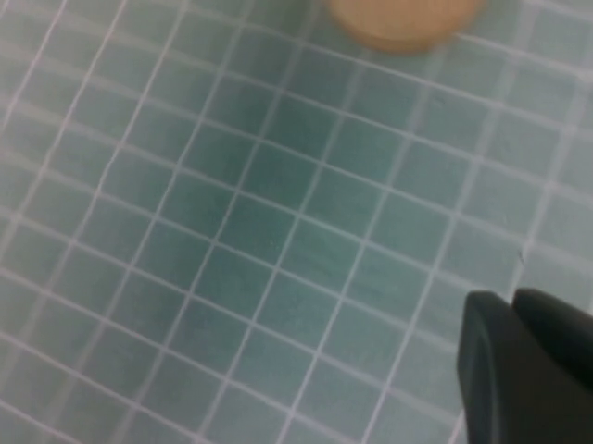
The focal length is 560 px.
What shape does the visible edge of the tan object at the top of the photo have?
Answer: The visible edge of the tan object is rounded.
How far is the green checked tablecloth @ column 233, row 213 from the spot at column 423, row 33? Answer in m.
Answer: Roughly 0.185 m.
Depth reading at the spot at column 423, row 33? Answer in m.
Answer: Roughly 0.395 m.
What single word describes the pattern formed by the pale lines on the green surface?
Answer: Grid
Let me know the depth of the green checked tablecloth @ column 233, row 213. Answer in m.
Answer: Roughly 0.404 m.
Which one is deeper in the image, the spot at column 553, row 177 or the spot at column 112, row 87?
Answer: The spot at column 112, row 87.
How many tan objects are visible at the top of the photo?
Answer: There is one tan object visible at the top of the photo.
